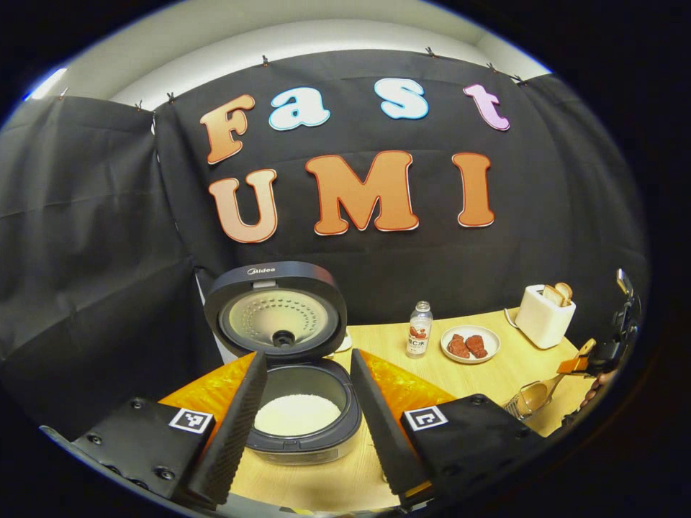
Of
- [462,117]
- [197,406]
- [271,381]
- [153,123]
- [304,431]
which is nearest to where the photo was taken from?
[197,406]

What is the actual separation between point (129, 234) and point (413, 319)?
3.526 ft

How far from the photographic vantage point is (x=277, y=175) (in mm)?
812

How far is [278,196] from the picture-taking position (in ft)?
2.749

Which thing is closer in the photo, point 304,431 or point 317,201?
point 304,431

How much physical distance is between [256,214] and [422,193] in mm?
655

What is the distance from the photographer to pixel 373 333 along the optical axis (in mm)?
797

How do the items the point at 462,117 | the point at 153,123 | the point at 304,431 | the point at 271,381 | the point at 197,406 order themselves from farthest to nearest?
1. the point at 153,123
2. the point at 462,117
3. the point at 271,381
4. the point at 304,431
5. the point at 197,406

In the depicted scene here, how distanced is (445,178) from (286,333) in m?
0.728

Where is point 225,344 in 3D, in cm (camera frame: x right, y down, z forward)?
(-22.0, 18.8, 36.5)

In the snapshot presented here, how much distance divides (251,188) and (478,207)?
87.3 cm

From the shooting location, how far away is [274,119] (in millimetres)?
741

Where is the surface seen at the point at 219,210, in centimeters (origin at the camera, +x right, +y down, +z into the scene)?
(-56.9, -26.0, 91.8)

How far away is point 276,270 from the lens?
11.67 inches

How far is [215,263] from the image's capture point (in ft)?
3.412

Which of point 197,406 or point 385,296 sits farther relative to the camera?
point 385,296

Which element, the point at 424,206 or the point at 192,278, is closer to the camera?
the point at 424,206

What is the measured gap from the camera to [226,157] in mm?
818

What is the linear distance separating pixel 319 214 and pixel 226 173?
18.84 inches

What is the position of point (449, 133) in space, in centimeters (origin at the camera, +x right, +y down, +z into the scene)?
(39.6, -49.5, 64.5)

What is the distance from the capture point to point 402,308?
0.871m

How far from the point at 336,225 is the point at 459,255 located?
0.468 metres

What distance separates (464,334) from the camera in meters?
0.669
